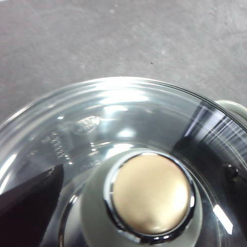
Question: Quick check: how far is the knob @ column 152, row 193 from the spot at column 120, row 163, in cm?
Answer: It's about 2.3 centimeters.

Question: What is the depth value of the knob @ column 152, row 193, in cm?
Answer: Its depth is about 11.7 centimeters.

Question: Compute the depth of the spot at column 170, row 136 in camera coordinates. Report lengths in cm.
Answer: About 23.2 centimeters from the camera.

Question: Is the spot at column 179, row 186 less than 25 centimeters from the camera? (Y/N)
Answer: Y

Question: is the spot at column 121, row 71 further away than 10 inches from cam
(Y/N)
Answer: Y

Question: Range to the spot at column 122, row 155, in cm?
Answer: The spot at column 122, row 155 sits about 13.5 centimeters away.

